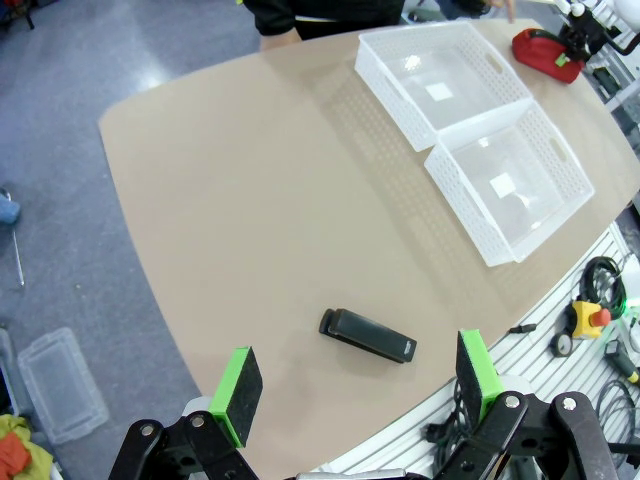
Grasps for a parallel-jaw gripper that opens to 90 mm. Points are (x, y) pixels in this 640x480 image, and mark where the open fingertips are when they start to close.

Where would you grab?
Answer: [[360, 356], [375, 318]]

